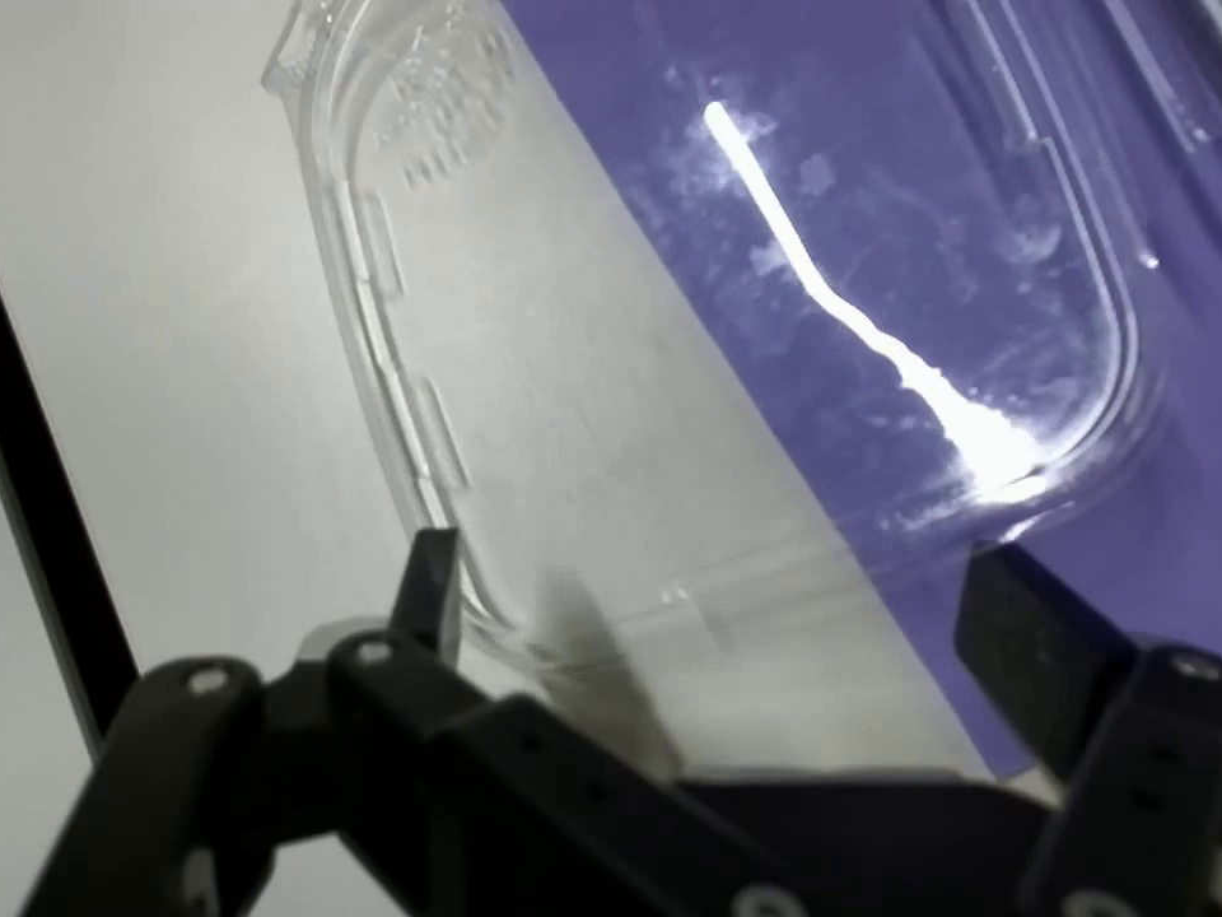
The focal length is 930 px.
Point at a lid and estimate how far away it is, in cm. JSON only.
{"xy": [736, 252], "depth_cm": 20.1}
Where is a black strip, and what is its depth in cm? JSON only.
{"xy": [41, 507], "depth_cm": 23.3}
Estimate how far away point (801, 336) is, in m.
0.195
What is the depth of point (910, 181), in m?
0.195
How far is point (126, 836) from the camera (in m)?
0.084
